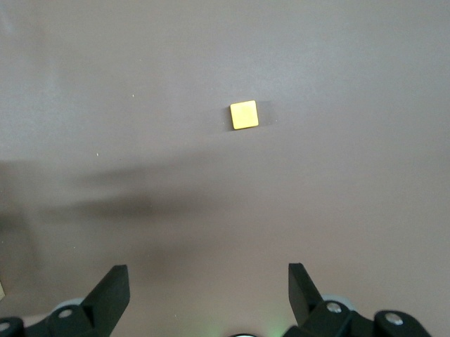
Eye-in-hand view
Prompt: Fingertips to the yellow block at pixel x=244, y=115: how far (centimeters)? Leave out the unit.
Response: 41.2

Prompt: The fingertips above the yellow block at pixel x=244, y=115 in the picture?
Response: no

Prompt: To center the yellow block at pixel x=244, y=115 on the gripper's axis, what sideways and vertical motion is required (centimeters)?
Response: right 4.9, up 12.2

